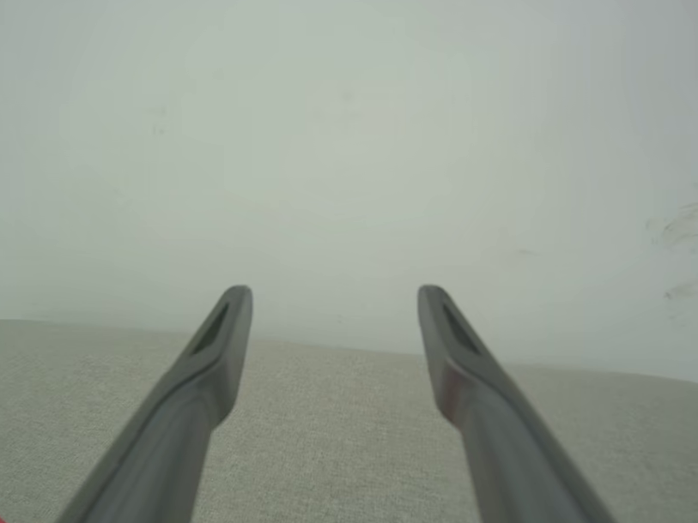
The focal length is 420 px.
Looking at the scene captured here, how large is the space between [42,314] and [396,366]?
0.79 m

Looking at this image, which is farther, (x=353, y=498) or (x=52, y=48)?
(x=52, y=48)

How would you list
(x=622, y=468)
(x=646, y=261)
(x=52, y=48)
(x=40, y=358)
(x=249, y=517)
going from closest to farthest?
(x=249, y=517) < (x=622, y=468) < (x=40, y=358) < (x=646, y=261) < (x=52, y=48)

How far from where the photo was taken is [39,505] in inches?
11.28

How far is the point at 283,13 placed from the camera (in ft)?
1.85

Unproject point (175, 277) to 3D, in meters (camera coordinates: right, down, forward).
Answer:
(-0.310, 0.028, 0.735)

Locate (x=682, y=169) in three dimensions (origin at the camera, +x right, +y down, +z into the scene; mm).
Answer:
(412, -114, 530)

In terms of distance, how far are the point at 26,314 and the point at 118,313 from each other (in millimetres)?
250

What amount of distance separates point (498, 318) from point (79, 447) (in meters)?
0.55

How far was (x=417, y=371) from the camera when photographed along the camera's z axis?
454 mm

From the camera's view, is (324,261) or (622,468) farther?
(324,261)

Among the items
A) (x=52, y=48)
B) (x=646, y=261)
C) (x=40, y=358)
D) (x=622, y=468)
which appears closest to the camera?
(x=622, y=468)

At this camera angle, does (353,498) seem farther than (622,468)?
No

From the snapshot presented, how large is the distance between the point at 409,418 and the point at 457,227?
321mm

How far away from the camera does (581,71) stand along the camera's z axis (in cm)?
51.8

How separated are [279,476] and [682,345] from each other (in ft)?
1.98

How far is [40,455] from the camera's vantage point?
332mm

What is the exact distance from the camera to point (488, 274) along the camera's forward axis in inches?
24.58

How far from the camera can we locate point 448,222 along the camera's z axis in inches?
24.05

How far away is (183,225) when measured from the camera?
2.289ft

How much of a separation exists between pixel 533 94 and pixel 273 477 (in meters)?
0.52

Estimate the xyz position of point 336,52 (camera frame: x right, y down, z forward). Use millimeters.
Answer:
(-18, -279, 567)

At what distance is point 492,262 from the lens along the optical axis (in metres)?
0.62
